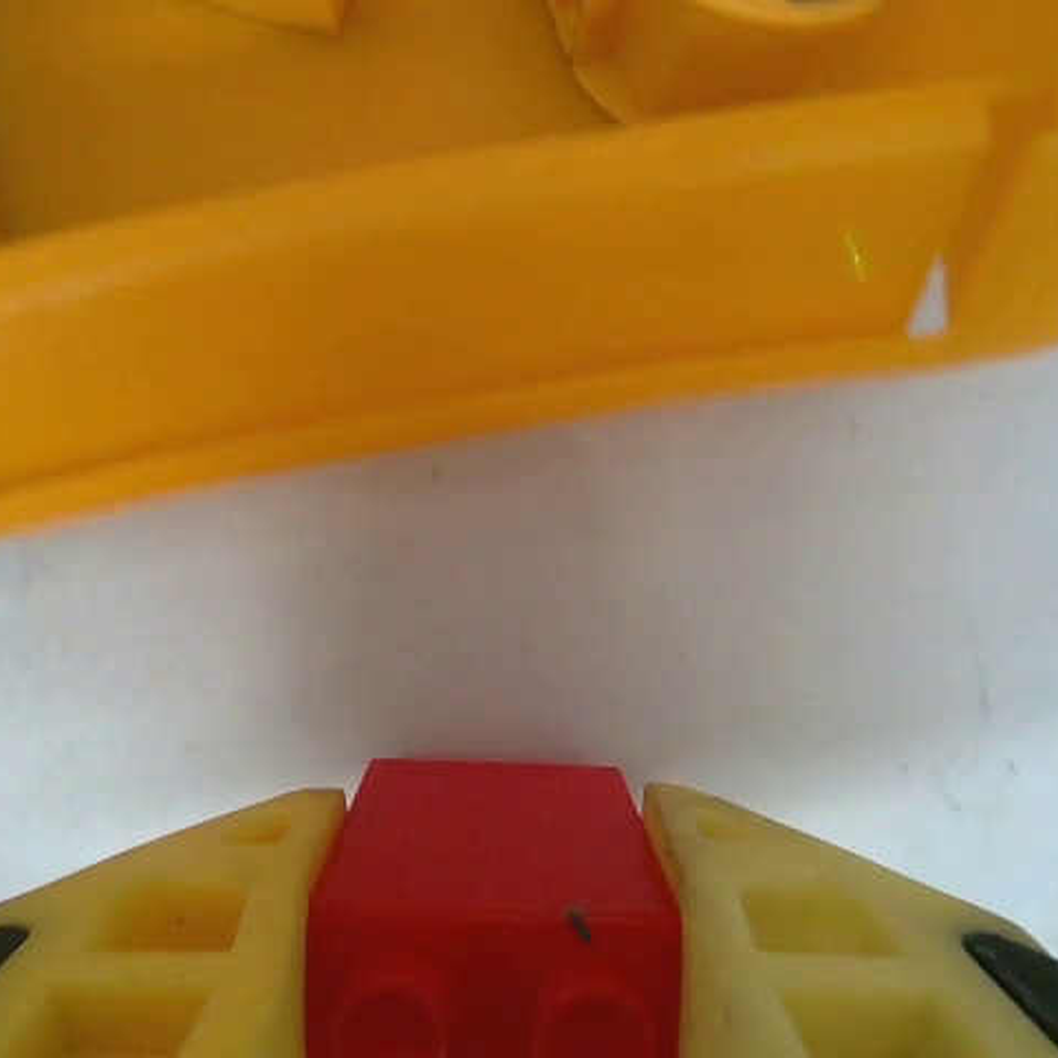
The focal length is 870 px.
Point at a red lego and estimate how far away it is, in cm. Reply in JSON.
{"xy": [492, 904], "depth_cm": 7.1}
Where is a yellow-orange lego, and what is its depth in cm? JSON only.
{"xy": [115, 252], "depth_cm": 6.3}
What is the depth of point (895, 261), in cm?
7.1
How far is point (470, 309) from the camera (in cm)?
7.0
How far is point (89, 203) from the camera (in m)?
0.105
